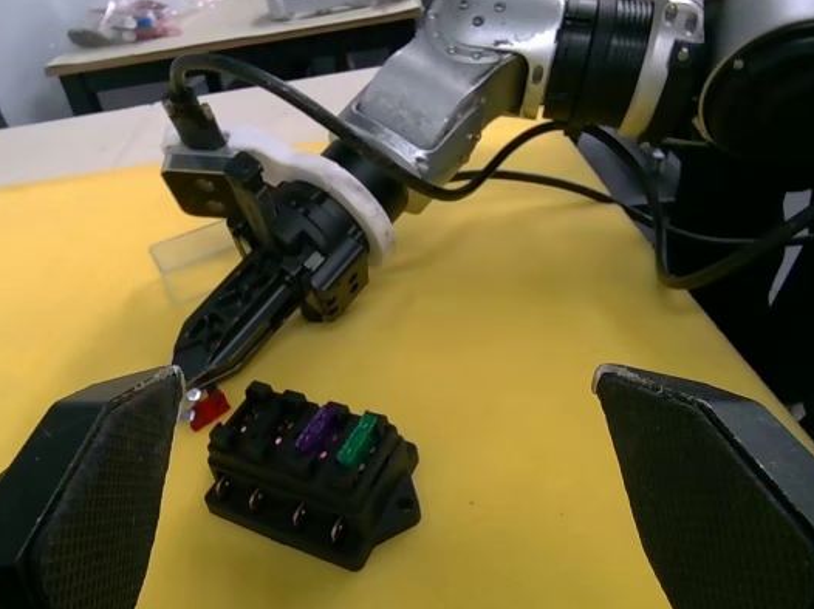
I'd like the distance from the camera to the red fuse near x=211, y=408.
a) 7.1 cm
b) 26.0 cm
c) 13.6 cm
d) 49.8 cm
b
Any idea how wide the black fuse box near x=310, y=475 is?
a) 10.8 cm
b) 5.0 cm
b
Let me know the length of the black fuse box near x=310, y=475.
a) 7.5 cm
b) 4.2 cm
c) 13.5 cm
a
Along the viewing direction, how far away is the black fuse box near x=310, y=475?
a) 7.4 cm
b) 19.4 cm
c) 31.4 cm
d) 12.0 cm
b
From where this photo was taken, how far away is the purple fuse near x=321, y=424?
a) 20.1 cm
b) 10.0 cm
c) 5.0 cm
a
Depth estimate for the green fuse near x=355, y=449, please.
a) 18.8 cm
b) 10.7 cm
a
